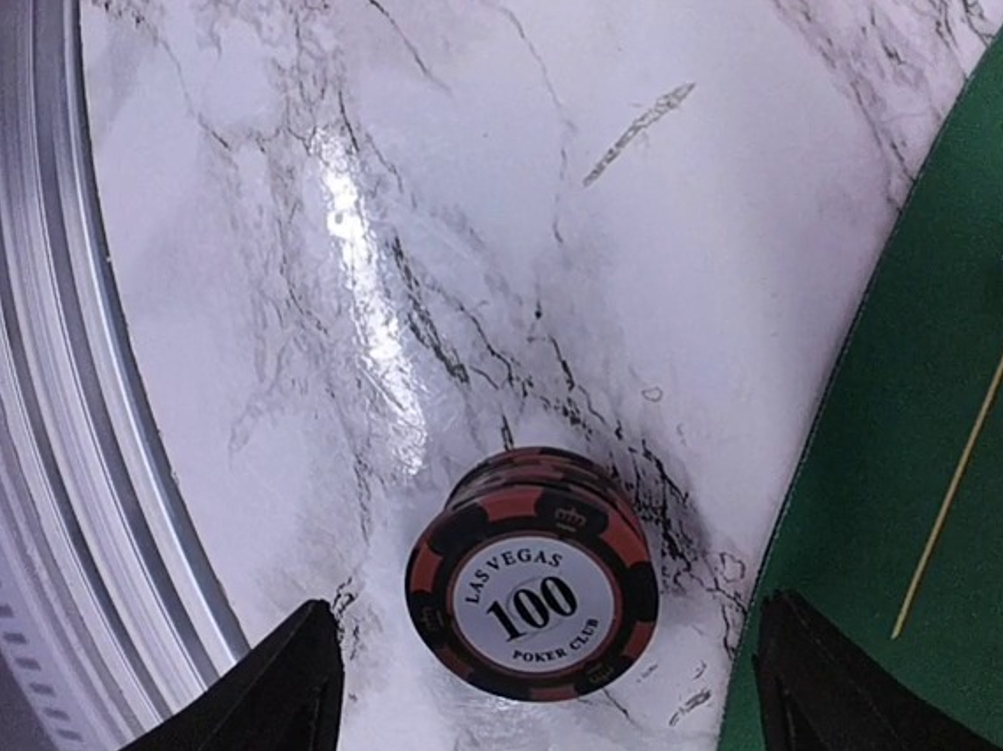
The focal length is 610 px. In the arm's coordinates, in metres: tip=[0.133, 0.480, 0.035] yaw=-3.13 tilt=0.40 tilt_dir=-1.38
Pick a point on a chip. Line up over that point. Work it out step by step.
Chip: at (530, 576)
Spot straight below the gripper: (552, 636)
Error right in the image ≈ -0.003 m
Error up in the image ≈ 0.015 m
Image right, in the arm's axes = (cos(yaw), sin(yaw)) = (cos(-3.13), sin(-3.13)) = (-1.000, -0.012)
Image up, in the arm's axes = (-sin(yaw), cos(yaw)) = (0.012, -1.000)
Move = error right × image right + error up × image up = -0.003 × (-1.000, -0.012) + 0.015 × (0.012, -1.000) = (0.003, -0.015) m
New position = tip + move = (0.133, 0.480) + (0.003, -0.015) = (0.136, 0.465) m
Length of the move = √(0.003² + (-0.015)²) = 0.015 m
Lined up before the move (within 0.02 m)? 0.015 < 0.02, so yes
